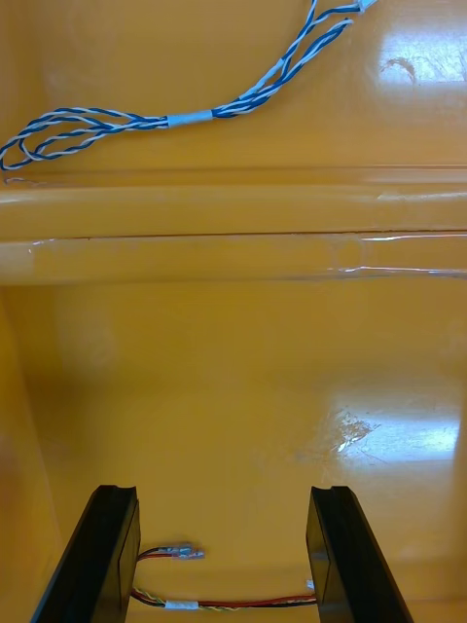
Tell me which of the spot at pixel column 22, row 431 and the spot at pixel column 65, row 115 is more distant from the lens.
the spot at pixel column 22, row 431
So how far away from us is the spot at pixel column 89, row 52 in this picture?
0.159 m
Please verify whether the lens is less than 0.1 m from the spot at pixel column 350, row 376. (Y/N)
N
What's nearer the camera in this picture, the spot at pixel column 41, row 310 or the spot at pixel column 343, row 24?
the spot at pixel column 343, row 24
